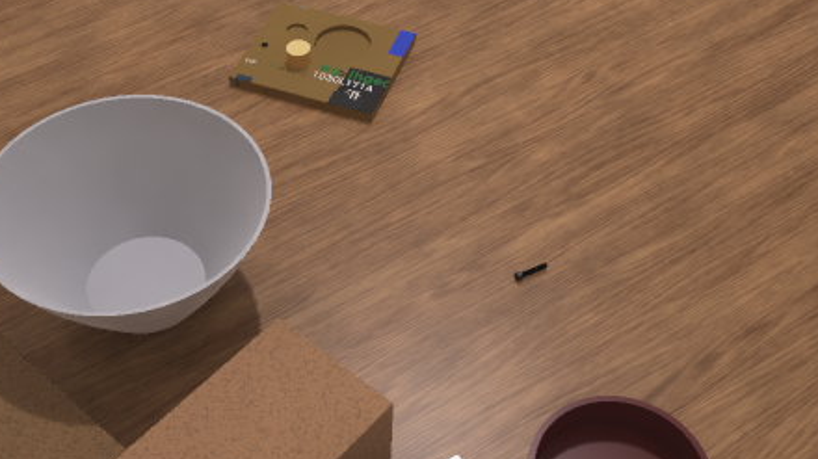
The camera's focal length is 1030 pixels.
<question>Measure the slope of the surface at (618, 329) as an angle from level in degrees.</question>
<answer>0°</answer>
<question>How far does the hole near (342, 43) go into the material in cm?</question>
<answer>0.6 cm</answer>
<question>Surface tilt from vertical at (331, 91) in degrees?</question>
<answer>89°</answer>
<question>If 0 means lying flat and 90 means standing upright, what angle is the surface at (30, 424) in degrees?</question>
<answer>0°</answer>
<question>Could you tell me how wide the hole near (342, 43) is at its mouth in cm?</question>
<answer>5.4 cm</answer>
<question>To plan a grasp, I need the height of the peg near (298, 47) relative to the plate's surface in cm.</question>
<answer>1.6 cm</answer>
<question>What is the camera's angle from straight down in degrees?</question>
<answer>41°</answer>
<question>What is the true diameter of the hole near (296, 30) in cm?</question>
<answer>2.1 cm</answer>
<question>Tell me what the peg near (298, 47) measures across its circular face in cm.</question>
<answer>2.3 cm</answer>
